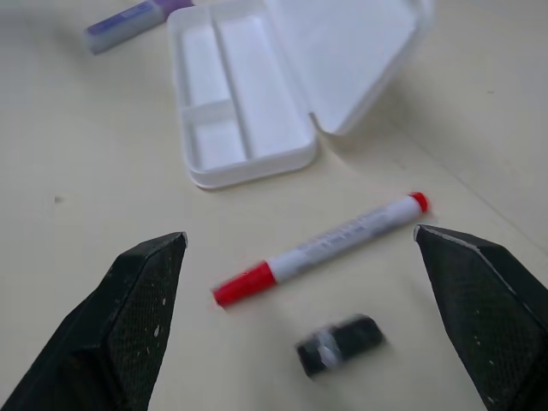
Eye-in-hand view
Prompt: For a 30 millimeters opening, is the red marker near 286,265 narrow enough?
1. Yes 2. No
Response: 1

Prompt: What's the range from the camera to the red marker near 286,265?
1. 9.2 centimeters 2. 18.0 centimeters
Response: 2

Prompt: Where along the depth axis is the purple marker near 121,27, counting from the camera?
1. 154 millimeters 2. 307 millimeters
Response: 2

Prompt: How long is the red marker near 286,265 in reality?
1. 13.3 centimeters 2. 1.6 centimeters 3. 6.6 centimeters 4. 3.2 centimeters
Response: 1

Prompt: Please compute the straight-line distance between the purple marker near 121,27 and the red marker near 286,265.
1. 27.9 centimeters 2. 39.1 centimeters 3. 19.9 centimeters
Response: 1

